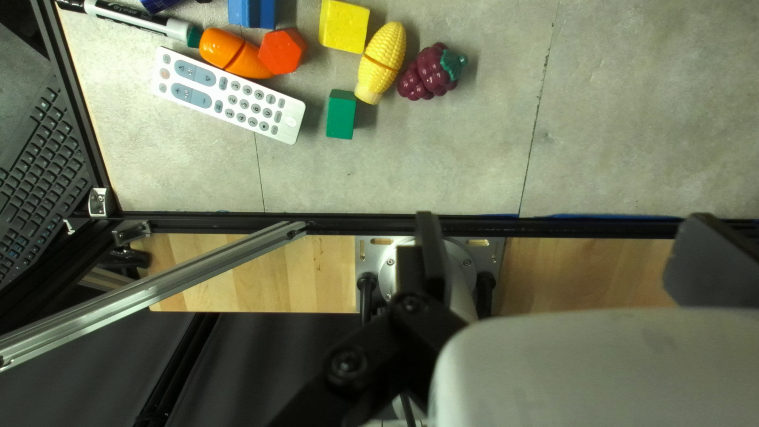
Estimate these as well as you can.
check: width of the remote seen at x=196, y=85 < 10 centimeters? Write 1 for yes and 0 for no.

1

